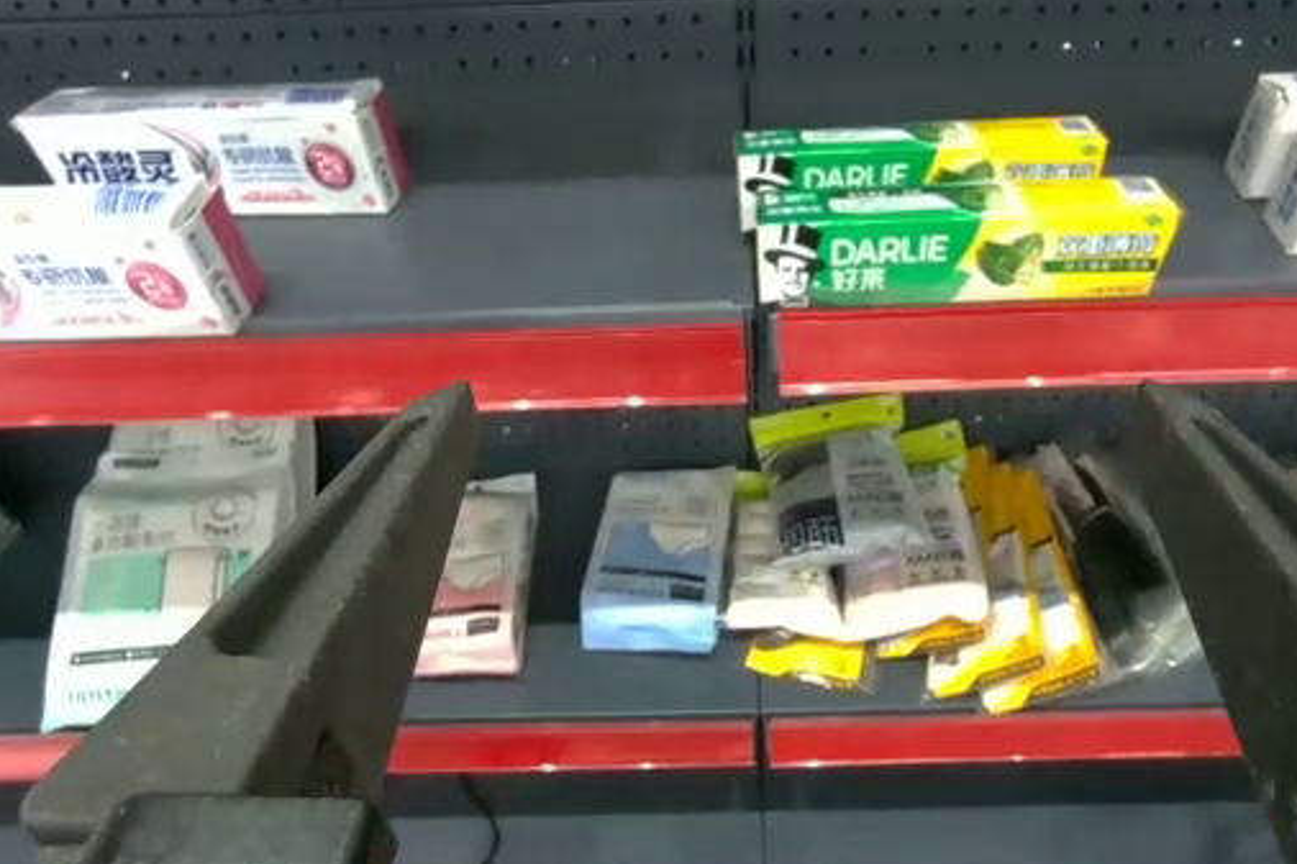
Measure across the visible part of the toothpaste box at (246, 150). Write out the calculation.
Real size: about 19.6 cm
Endpoints: (40, 156), (399, 146)
Apparent size = sqrt((399 - 40)^2 + (156 - 146)^2) = 359 px
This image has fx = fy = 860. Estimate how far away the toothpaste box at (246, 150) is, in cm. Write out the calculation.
Depth = focal length * real size / apparent size = 860 * 19.6 / 359 = 47.0 cm
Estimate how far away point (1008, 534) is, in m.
0.77
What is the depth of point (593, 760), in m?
0.73
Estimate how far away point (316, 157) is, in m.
0.47
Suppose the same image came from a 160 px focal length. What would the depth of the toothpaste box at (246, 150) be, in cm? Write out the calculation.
Depth = focal length * real size / apparent size = 160 * 19.6 / 359 = 8.7 cm
